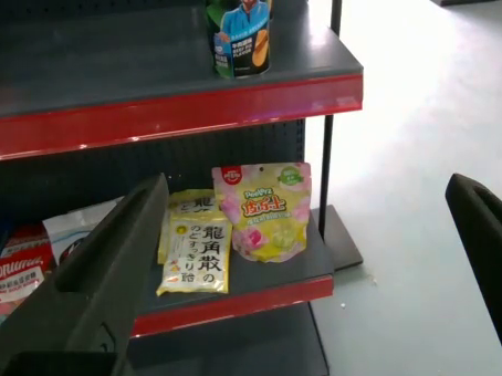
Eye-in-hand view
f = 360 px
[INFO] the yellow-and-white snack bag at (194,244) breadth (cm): 12
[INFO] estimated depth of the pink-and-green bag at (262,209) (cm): 67
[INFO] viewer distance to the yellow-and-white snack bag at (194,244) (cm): 74
